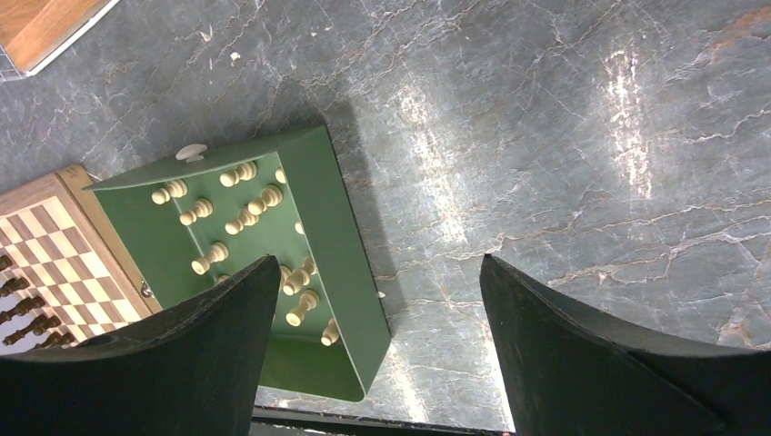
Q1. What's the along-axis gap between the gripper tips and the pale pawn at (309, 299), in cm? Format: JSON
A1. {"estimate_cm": 7.9}

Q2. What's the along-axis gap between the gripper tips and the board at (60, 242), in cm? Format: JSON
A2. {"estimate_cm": 16.9}

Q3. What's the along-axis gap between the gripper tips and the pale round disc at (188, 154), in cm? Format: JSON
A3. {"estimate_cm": 12.1}

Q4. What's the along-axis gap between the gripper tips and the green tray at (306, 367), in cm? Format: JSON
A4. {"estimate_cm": 3.5}

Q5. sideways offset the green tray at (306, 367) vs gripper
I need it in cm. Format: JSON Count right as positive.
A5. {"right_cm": -6.5}

